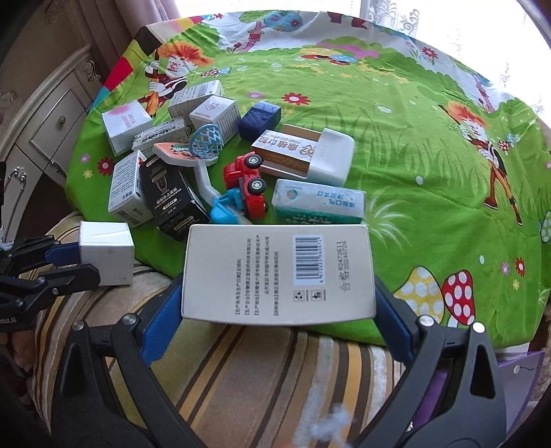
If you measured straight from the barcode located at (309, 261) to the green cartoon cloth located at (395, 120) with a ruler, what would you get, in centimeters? 24.8
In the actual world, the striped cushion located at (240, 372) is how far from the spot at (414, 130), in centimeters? 31.5
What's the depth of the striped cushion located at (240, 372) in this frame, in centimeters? 9.6
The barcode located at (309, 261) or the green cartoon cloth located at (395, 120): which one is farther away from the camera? green cartoon cloth
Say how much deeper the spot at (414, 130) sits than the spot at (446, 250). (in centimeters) 6.9
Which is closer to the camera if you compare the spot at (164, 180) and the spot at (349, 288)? spot at (349, 288)
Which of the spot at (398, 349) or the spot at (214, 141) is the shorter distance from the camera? spot at (398, 349)
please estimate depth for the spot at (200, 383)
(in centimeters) 8.4
